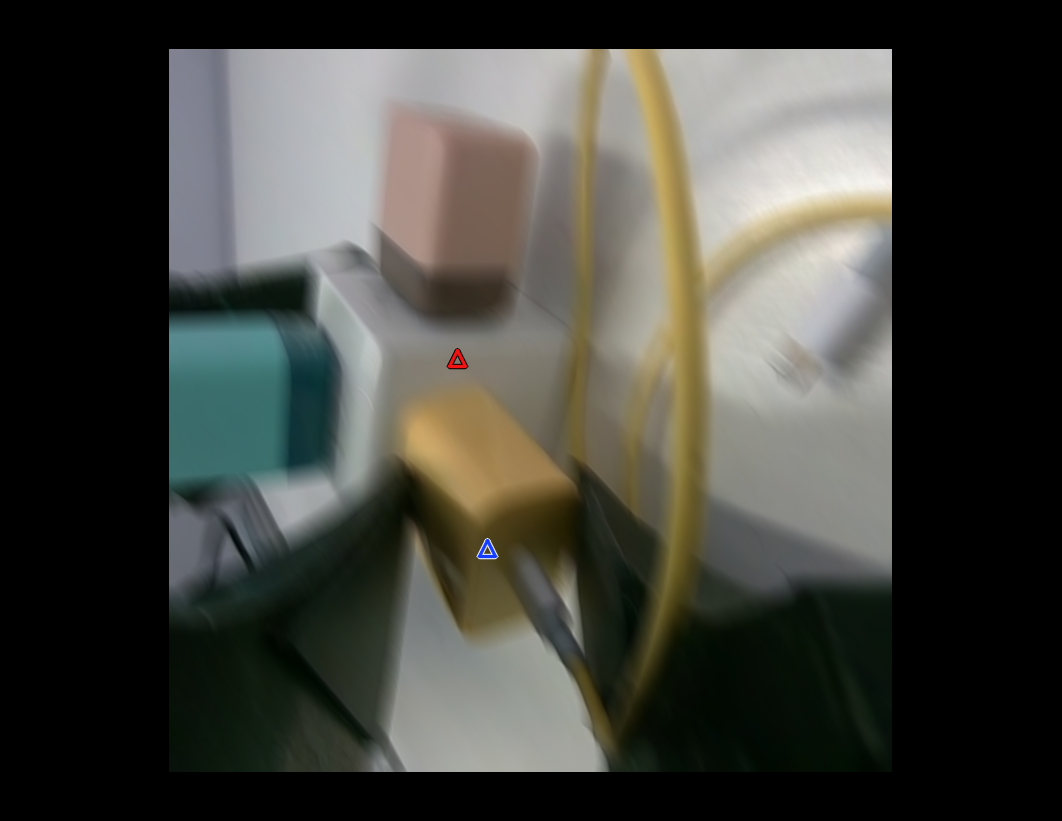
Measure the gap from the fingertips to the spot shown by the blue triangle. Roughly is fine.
Around 31 millimetres to the spot shown by the blue triangle.
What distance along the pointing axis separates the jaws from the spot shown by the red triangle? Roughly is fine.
Looks like 21 millimetres.
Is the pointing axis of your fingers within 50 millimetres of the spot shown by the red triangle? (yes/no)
Yes
